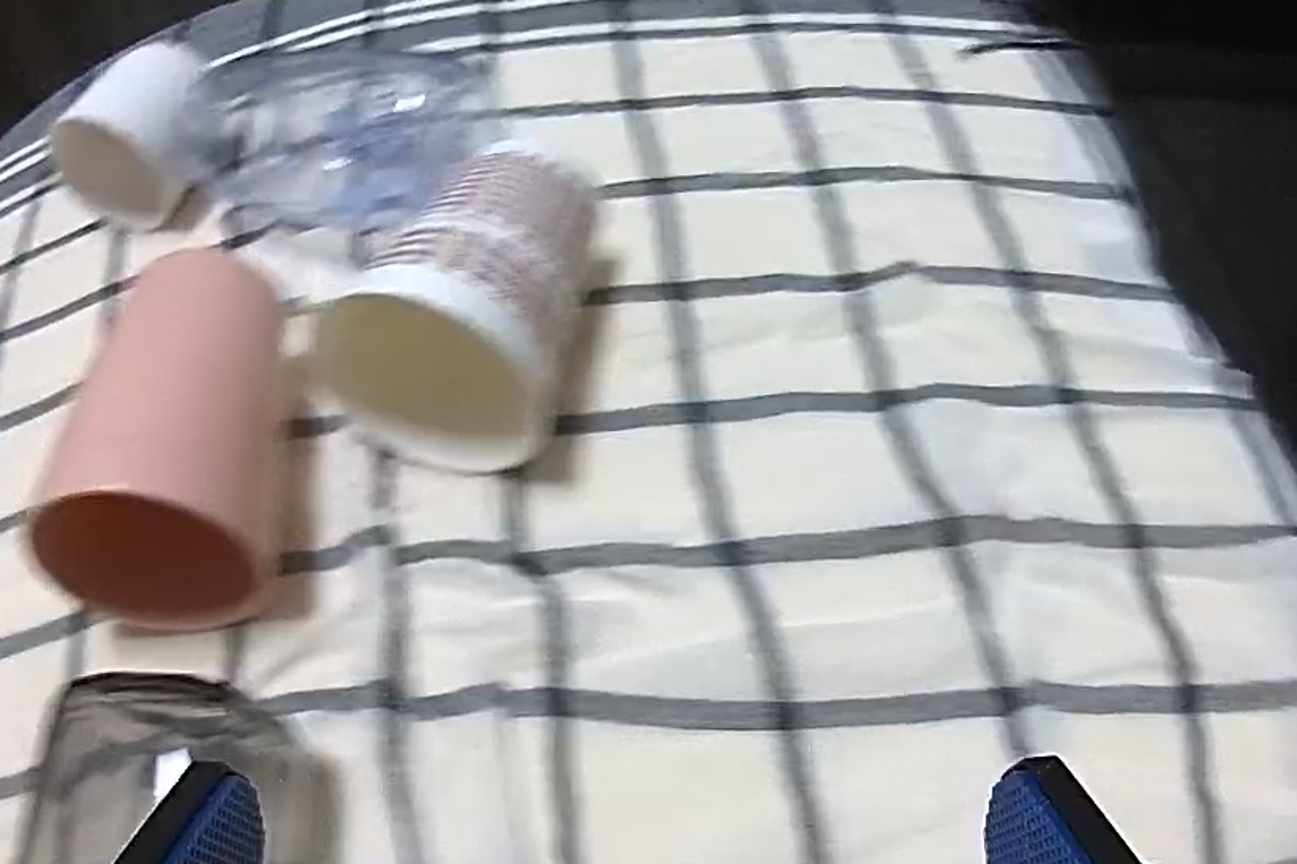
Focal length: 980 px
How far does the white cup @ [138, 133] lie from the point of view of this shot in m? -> 0.337
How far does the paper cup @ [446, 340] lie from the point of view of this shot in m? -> 0.254
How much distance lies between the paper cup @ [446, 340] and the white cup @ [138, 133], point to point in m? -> 0.200
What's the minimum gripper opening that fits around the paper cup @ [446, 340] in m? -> 0.062
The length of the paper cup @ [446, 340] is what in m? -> 0.100
